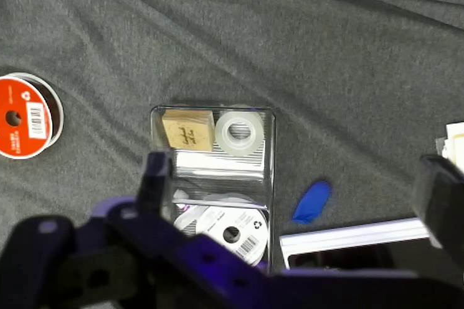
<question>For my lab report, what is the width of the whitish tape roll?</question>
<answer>roughly 0.053 meters</answer>
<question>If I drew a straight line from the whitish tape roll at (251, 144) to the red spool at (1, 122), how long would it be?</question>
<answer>roughly 0.294 meters</answer>
